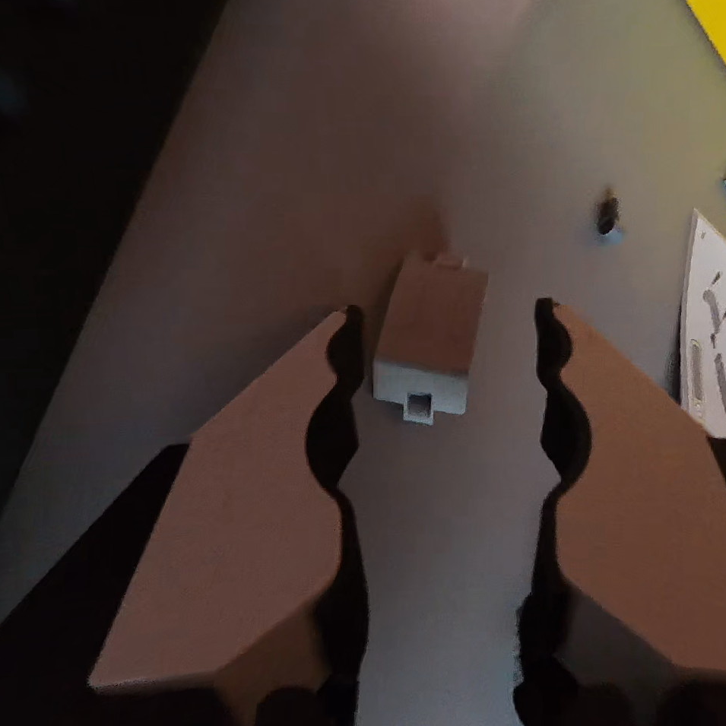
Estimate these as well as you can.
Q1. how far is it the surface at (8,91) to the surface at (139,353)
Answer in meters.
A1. Around 0.049 m.

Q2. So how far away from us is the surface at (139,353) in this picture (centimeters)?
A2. Around 13.1 cm.

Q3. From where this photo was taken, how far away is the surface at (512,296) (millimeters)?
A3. Around 190 mm.

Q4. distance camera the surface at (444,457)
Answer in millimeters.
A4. Around 172 mm.

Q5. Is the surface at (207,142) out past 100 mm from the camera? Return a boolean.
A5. True

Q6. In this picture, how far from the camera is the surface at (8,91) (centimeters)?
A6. Around 10.4 cm.

